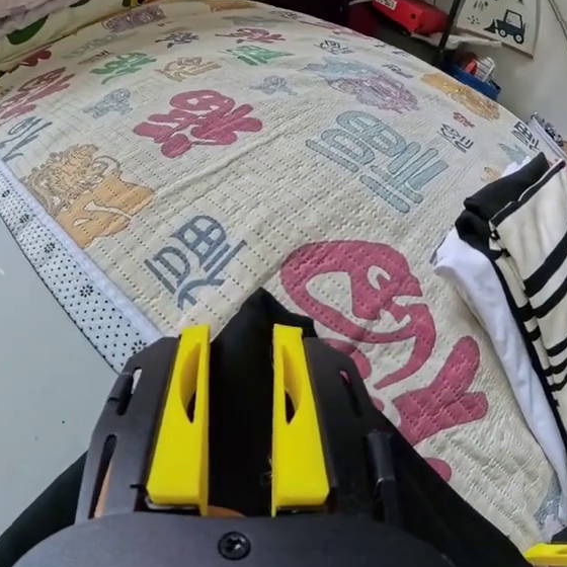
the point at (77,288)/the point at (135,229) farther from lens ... point at (135,229)
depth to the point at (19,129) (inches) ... 12.0
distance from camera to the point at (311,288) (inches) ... 9.7
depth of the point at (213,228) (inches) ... 10.2
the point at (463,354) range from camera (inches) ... 9.4
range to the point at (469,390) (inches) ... 8.9
